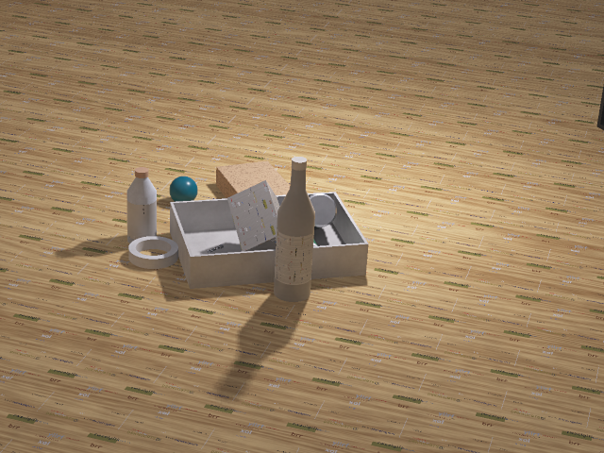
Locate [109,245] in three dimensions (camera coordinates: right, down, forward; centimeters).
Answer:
(-42.1, 4.2, 283.6)

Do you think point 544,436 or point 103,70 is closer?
point 544,436

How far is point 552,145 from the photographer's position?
3.475 metres

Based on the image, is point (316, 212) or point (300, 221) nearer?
point (300, 221)

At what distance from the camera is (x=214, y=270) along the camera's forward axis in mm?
2679

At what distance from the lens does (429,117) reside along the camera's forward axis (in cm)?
361.4

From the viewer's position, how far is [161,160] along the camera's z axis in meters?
3.256

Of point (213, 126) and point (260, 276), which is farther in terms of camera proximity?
point (213, 126)

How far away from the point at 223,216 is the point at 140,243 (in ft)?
0.697

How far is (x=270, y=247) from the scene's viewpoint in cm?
272.0

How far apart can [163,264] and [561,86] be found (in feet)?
5.383

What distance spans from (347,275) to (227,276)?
26.1 cm

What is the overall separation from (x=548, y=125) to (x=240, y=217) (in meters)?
1.198

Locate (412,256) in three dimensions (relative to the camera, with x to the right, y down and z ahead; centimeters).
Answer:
(24.4, 6.5, 286.5)

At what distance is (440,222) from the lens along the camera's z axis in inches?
119.08

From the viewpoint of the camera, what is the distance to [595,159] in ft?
11.186

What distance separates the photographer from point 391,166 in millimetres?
3298

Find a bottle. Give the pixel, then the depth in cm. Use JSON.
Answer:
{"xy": [141, 207], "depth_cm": 279.9}
